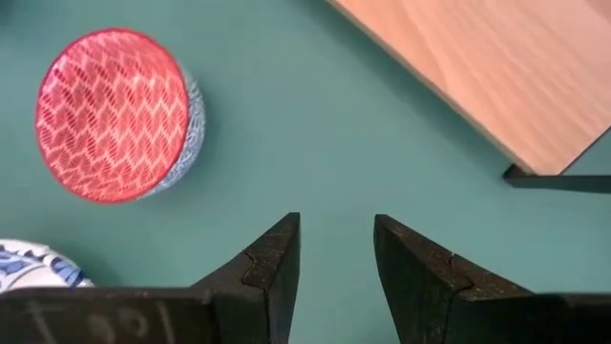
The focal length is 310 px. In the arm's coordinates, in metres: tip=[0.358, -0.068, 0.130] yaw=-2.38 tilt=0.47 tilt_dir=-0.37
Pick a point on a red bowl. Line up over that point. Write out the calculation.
Red bowl: pixel (113, 113)
Where the gripper would land: (360, 209)
Gap right in the image ~ -0.205 m
Gap up in the image ~ 0.079 m
Image right, in the arm's axes = (cos(yaw), sin(yaw)) = (cos(-2.38), sin(-2.38)) = (-0.724, -0.690)
Image up, in the arm's axes = (-sin(yaw), cos(yaw)) = (0.690, -0.724)
Move = gap right * image right + gap up * image up = -0.205 * (-0.724, -0.690) + 0.079 * (0.690, -0.724) = (0.203, 0.084) m
New position = tip + move = (0.358, -0.068) + (0.203, 0.084) = (0.561, 0.016) m
Length of the move = sqrt(0.203**2 + 0.084**2) = 0.220 m
Lined up to begin with (within 0.02 m)? 0.220 >= 0.02, so no
